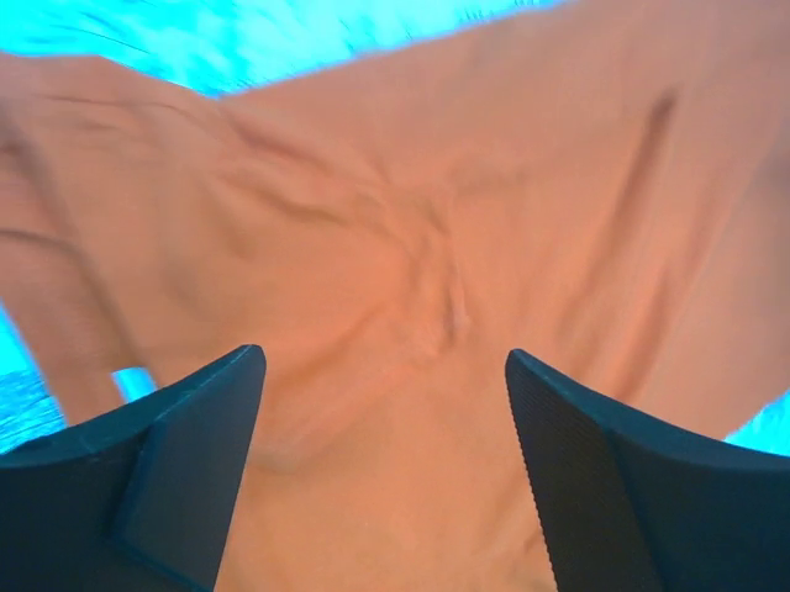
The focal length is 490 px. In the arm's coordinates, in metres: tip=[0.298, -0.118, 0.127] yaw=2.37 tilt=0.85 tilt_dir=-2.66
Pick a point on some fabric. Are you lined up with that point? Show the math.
Fabric: at (556, 184)
Spot straight below the gripper: (311, 317)
Error right in the picture ≈ 0.150 m
Error up in the picture ≈ 0.077 m
Picture right, in the arm's axes = (cos(yaw), sin(yaw)) = (cos(2.37), sin(2.37)) = (-0.717, 0.697)
Picture up, in the arm's axes = (-sin(yaw), cos(yaw)) = (-0.697, -0.717)
Move = error right × picture right + error up × picture up = 0.150 × (-0.717, 0.697) + 0.077 × (-0.697, -0.717) = (-0.161, 0.049) m
Goal = tip + move = (0.298, -0.118) + (-0.161, 0.049) = (0.137, -0.069) m
Length of the move = √((-0.161)² + 0.049²) = 0.168 m
Lined up (within 0.02 m)? 0.168 ≥ 0.02, so no
